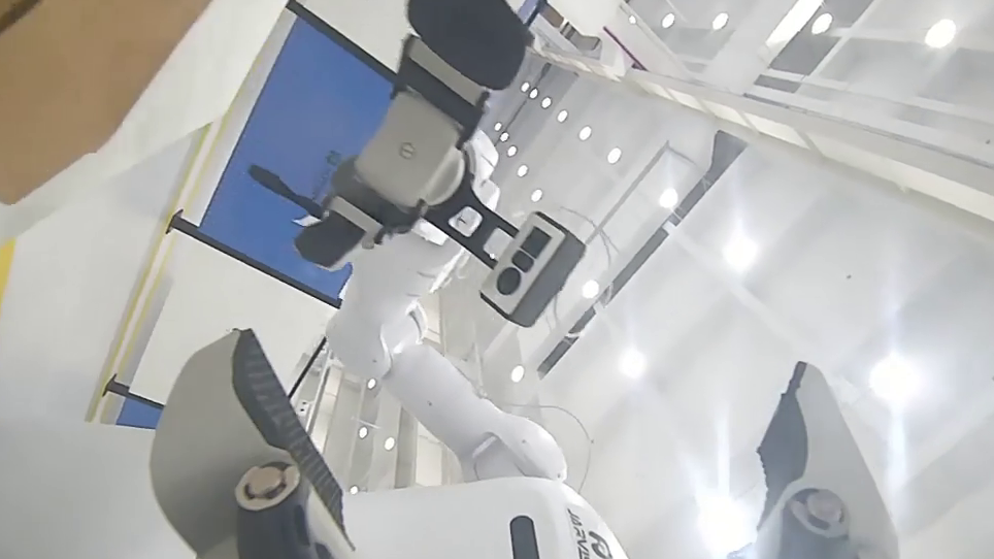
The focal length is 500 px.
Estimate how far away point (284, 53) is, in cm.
258.4
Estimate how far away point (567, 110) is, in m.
8.321
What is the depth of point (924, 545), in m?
3.975
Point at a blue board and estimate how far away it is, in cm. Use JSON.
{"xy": [322, 103], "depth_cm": 273.8}
